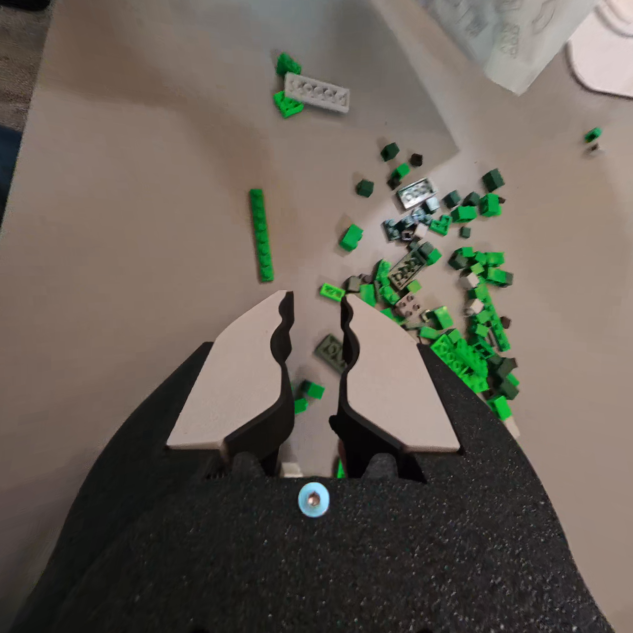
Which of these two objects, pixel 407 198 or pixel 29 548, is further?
pixel 407 198

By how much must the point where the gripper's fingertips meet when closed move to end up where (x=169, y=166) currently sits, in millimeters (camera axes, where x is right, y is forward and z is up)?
(-97, 31, 88)

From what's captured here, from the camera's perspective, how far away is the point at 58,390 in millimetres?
147

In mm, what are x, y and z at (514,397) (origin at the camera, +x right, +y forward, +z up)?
(154, 206, -63)

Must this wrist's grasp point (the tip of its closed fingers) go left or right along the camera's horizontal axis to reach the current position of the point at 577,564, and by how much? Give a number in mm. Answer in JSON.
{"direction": "right", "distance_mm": 206}

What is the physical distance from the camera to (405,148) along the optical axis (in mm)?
218

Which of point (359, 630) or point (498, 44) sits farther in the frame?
point (498, 44)

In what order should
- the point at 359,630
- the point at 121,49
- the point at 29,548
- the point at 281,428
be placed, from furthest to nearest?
the point at 121,49, the point at 29,548, the point at 281,428, the point at 359,630

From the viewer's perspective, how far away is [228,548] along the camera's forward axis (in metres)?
0.04

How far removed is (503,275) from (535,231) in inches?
2.68

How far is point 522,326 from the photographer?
225 mm

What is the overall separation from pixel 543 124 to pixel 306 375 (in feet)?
1.08

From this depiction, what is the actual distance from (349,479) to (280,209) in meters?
0.18

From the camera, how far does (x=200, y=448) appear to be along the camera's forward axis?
2.43 inches

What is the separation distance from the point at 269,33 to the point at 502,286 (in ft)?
0.88

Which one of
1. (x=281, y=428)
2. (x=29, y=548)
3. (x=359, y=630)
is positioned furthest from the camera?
(x=29, y=548)

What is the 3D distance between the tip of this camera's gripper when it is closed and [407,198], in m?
0.13

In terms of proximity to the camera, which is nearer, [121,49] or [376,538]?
[376,538]

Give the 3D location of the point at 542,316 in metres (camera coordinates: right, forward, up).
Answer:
(0.197, 0.231, 0.000)

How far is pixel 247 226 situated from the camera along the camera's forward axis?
18.2 cm

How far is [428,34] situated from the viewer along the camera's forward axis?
0.24m

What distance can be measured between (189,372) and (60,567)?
0.04m

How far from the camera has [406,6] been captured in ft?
0.77

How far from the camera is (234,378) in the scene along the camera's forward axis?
0.259 feet

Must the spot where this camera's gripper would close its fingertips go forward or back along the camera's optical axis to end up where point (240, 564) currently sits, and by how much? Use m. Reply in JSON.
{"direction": "back", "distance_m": 0.102}

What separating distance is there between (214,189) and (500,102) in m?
0.28

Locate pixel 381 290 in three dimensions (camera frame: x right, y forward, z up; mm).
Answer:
(47, 192, 19)
